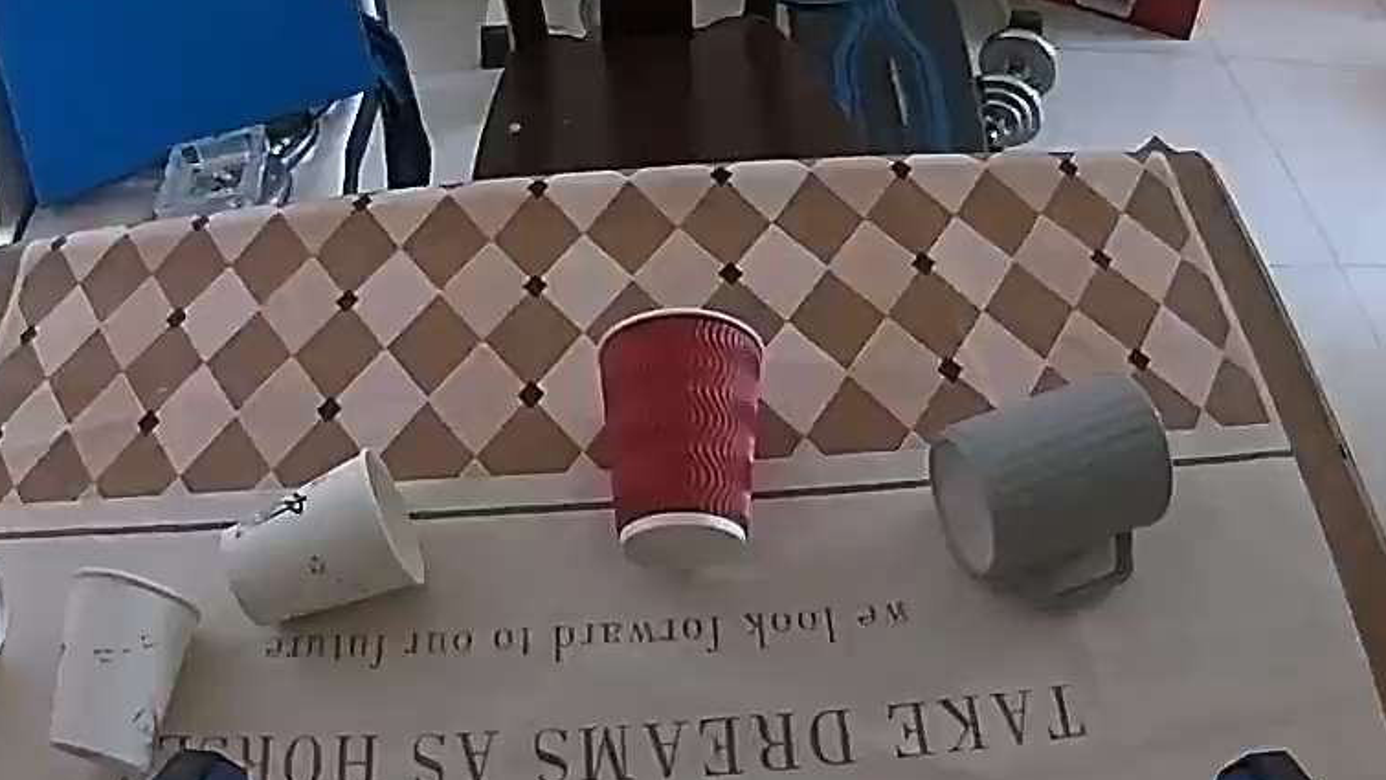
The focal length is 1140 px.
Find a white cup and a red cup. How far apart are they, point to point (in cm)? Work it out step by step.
White cup: at (336, 544), depth ≈ 52.7 cm
Red cup: at (672, 377), depth ≈ 56.5 cm
Offset across the image ≈ 18.2 cm
Depth offset = 56.5 - 52.7 = 3.8 cm
Distance = √(offset across the image² + depth offset²) = √(18.2² + 3.8²) = 18.6 cm
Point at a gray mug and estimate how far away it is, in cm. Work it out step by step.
Pixel: (1050, 485)
Opposite edges: (947, 535), (1171, 462)
Span in pixels = √((1171 - 947)² + (535 - 462)²) = 236 px
Real span ≈ 12.0 cm
Depth = focal length · real span / span in pixels = 1140 · 12.0 / 236 = 58.0 cm
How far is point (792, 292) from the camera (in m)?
0.70
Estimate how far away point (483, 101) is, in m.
1.98
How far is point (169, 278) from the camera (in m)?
0.71
